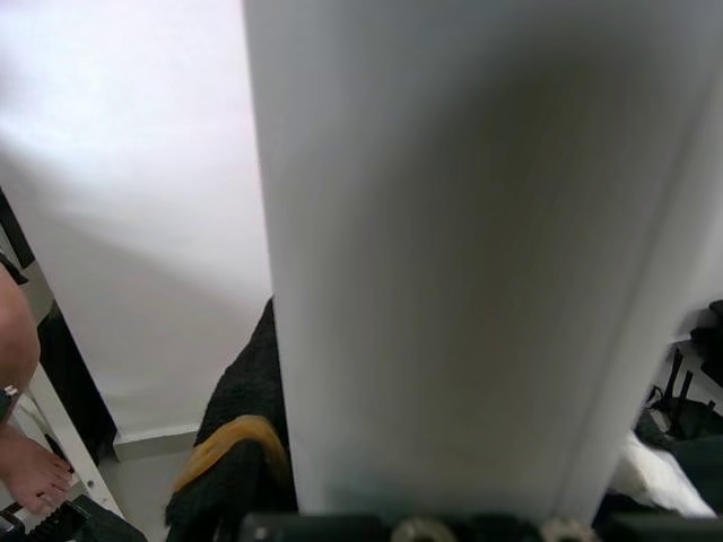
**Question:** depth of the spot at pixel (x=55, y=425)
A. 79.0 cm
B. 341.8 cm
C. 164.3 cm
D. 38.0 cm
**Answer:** A

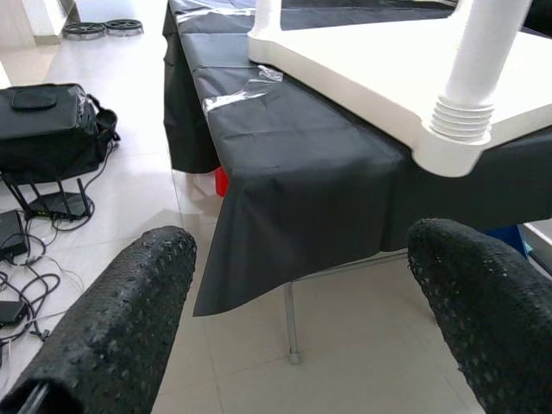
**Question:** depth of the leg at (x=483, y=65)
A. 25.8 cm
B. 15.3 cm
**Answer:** A

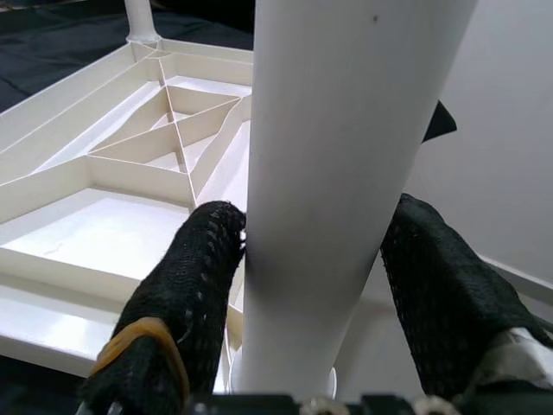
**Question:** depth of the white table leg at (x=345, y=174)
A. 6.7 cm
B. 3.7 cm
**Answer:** A

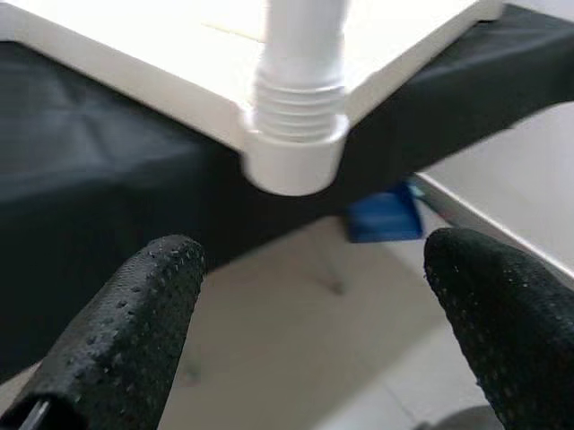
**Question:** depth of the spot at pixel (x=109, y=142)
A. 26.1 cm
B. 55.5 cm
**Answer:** A

